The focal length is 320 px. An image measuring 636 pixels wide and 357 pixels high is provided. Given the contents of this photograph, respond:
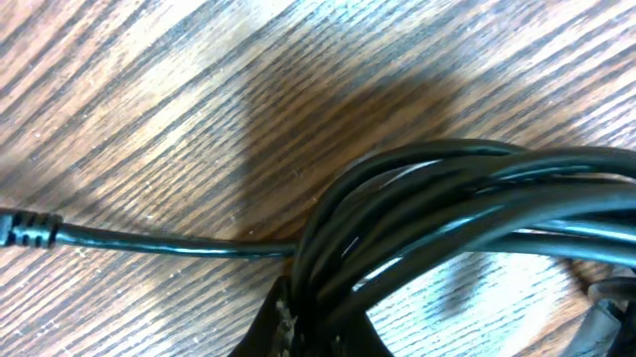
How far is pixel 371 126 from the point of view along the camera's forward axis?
0.079 meters

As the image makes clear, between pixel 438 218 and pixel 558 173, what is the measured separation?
0.097ft

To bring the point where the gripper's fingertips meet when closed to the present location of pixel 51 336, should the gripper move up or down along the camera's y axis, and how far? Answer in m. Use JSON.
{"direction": "down", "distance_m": 0.019}

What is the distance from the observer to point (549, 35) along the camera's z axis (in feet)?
0.232

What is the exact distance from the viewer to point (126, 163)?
0.085 meters

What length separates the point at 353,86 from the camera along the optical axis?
0.076m

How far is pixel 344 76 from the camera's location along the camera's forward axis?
0.075 meters

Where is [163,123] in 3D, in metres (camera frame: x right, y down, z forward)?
(-0.039, -0.014, 0.081)

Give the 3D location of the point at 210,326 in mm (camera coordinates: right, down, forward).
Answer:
(-35, 47, 103)

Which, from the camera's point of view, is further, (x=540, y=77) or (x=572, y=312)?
(x=572, y=312)

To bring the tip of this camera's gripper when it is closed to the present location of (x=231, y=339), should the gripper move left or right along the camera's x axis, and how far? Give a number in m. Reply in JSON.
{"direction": "left", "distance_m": 0.028}

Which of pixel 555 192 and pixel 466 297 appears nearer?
pixel 555 192

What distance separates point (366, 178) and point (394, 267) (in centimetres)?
2.2

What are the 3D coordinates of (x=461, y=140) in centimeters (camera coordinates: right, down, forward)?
(3.5, -0.9, 7.8)

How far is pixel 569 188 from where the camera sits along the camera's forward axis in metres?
0.070

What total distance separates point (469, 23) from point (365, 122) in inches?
1.23

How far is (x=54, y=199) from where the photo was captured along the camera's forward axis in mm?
89

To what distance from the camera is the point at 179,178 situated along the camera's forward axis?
0.280 feet

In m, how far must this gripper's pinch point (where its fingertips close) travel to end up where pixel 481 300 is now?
0.050

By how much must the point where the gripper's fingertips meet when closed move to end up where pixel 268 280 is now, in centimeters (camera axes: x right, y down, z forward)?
(-1.4, -0.4, 0.1)

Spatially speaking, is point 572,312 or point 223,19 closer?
point 223,19

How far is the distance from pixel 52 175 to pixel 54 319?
52 millimetres

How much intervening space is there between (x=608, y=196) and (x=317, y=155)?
0.065 metres

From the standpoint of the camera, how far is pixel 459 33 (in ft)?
0.234

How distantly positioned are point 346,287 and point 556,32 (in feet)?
0.244
